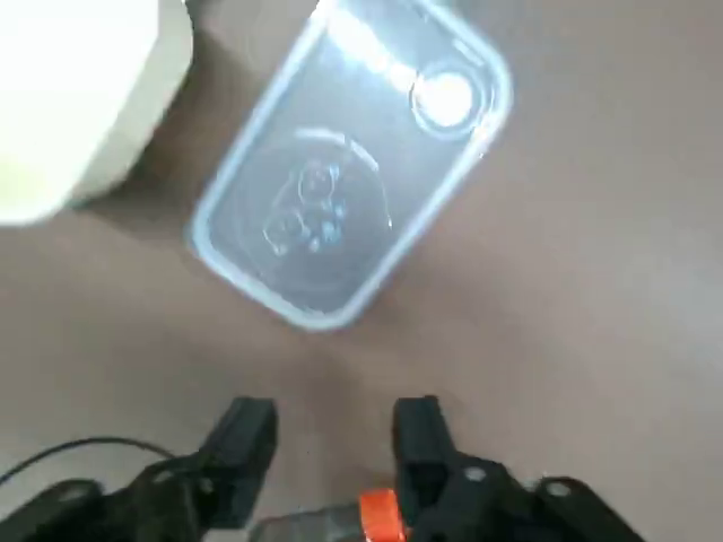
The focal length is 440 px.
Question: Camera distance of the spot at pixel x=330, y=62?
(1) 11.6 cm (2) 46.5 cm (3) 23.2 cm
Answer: (3) 23.2 cm

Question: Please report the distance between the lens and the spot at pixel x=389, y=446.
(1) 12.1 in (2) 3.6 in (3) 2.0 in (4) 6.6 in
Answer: (1) 12.1 in

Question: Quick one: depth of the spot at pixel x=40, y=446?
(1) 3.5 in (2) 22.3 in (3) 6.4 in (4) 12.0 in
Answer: (4) 12.0 in

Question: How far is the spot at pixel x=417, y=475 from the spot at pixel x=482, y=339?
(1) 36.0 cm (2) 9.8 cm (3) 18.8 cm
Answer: (3) 18.8 cm

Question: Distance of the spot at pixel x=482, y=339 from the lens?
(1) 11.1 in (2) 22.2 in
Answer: (1) 11.1 in

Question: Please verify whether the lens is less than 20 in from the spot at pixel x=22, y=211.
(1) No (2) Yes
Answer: (2) Yes

